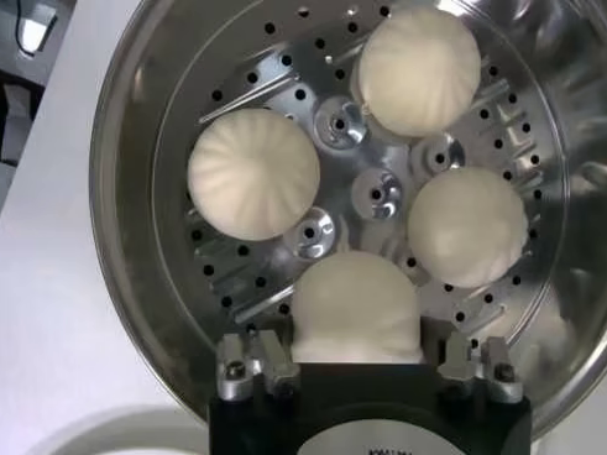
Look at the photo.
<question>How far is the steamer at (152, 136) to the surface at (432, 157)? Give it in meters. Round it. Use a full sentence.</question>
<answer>The Euclidean distance from the steamer at (152, 136) to the surface at (432, 157) measures 0.18 m.</answer>
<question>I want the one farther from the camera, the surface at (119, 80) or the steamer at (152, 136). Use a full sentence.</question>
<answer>Given the surface at (119, 80) and the steamer at (152, 136), the farther one from the lens is the steamer at (152, 136).</answer>
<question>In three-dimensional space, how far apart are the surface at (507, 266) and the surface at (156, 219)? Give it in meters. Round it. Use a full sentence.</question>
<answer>Measured in 3D, the distance from the surface at (507, 266) to the surface at (156, 219) is 0.21 m.</answer>
